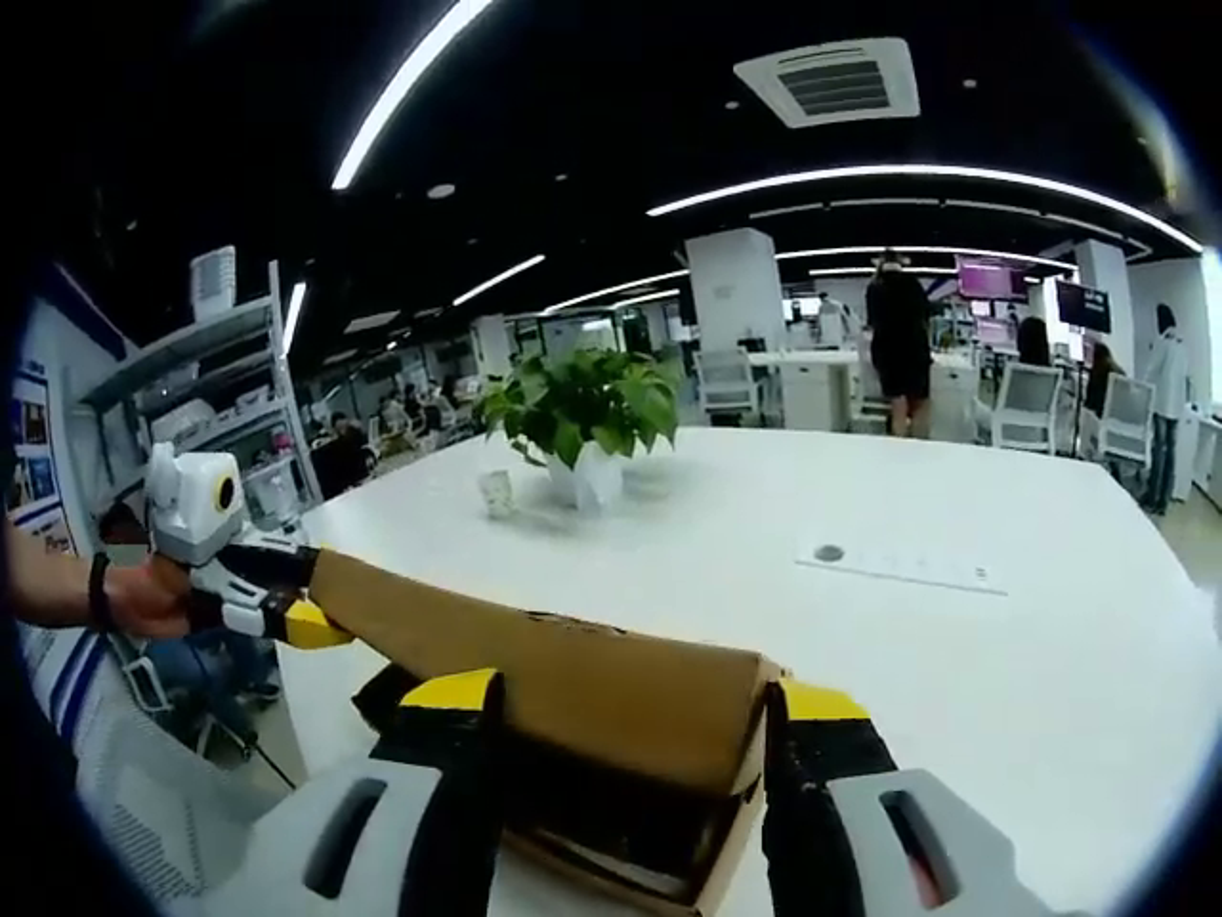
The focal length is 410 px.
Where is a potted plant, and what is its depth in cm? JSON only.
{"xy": [583, 409], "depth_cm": 65.9}
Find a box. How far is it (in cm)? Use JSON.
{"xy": [634, 765], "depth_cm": 8.5}
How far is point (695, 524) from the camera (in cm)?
63.0
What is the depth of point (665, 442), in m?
1.12
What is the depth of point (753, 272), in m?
4.72
